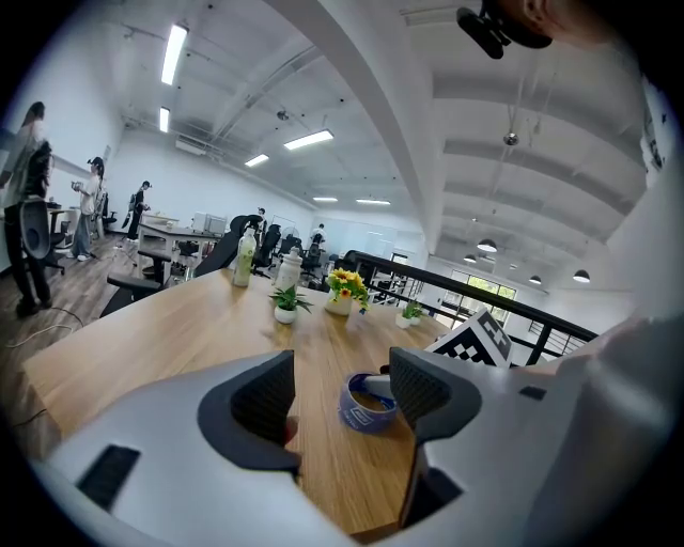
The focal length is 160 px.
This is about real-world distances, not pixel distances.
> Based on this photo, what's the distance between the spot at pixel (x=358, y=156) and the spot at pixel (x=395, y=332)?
4.51 m
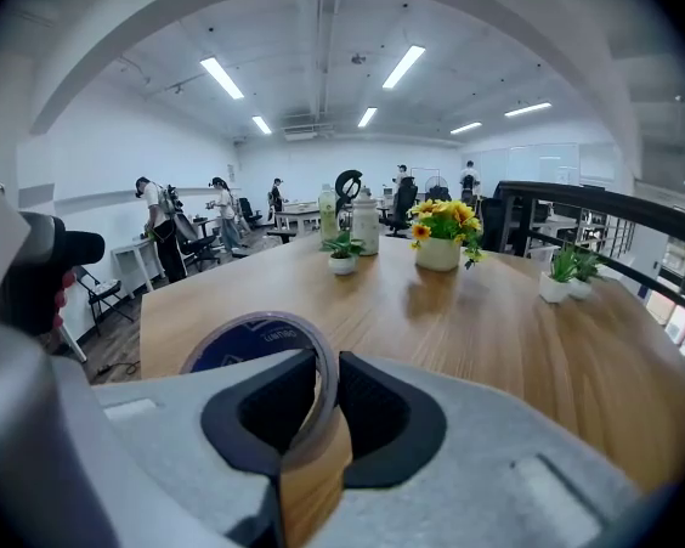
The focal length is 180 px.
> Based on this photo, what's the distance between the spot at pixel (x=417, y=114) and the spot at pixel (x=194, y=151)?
5.98 m
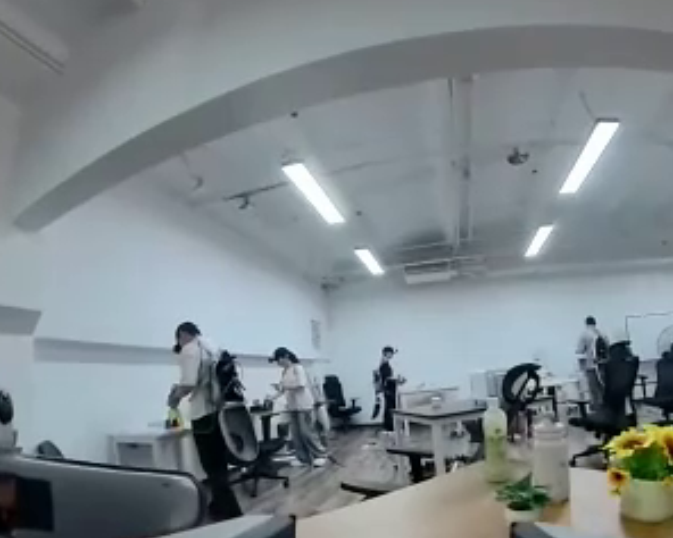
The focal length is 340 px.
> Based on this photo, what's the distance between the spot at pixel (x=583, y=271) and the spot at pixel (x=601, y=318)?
0.92 m
